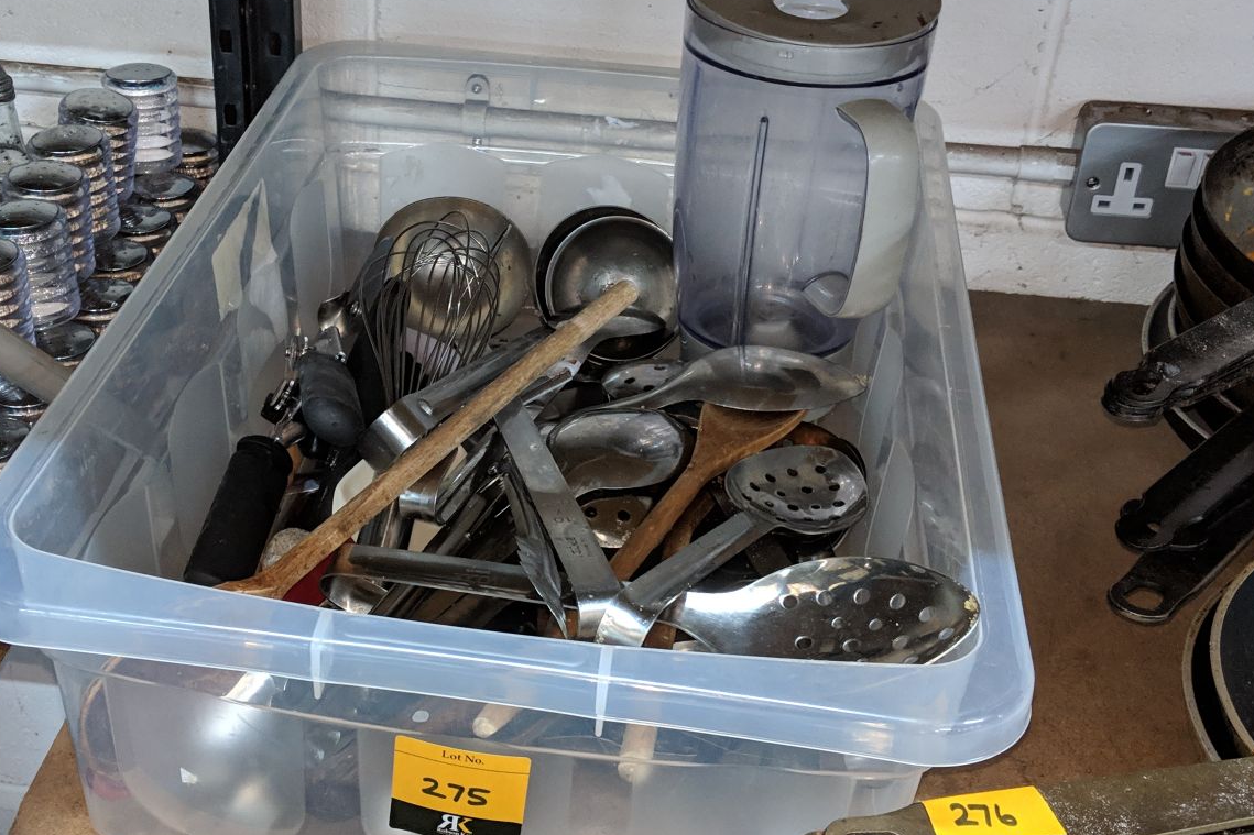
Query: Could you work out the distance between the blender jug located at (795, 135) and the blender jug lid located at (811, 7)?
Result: Close to 0.073 m.
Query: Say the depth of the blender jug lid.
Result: 1.013 m or so.
